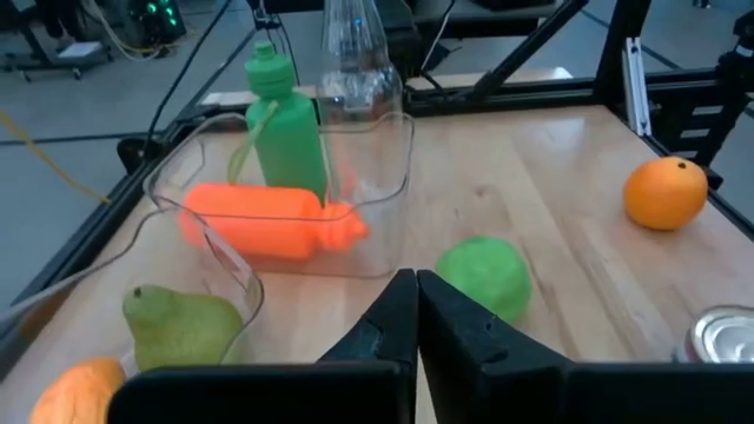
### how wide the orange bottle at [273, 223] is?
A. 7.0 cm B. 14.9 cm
A

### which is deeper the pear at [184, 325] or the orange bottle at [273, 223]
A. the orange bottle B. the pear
A

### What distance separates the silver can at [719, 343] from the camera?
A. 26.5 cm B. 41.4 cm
A

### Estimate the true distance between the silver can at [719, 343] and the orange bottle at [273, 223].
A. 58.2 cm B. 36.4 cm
B

